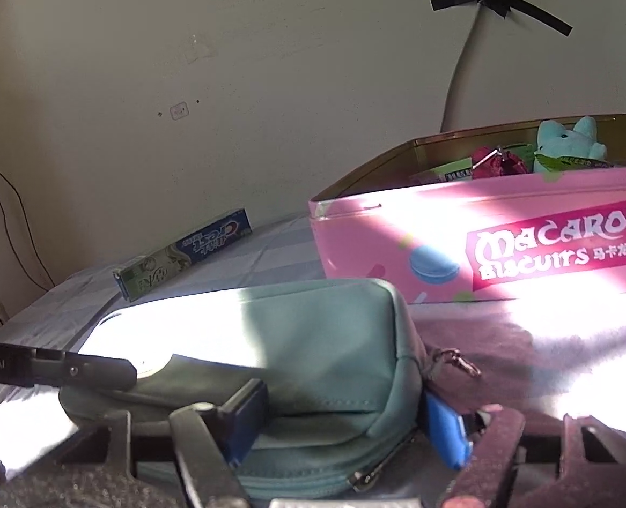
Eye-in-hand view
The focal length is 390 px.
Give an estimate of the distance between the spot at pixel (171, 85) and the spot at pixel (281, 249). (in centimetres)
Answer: roughly 38.1cm
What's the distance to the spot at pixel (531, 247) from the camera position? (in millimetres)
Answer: roughly 181mm
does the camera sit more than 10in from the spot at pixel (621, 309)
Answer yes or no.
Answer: no
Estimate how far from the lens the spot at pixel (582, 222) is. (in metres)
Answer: roughly 0.161m
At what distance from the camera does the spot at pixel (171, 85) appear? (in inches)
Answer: roughly 23.2in
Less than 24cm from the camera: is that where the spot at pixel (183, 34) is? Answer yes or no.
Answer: no
